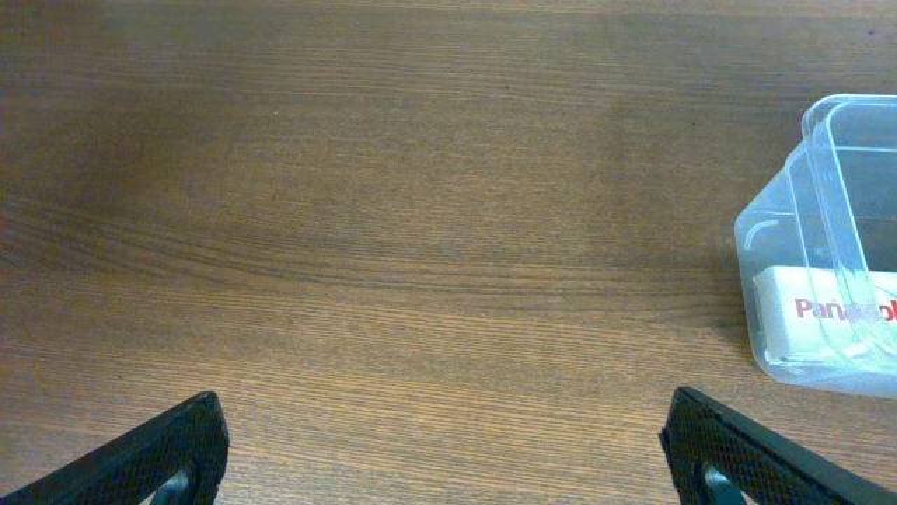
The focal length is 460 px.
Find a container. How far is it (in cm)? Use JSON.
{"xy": [820, 352], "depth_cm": 24.3}
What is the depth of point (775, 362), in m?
0.256
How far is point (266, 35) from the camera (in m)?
0.425
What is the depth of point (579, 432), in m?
0.262
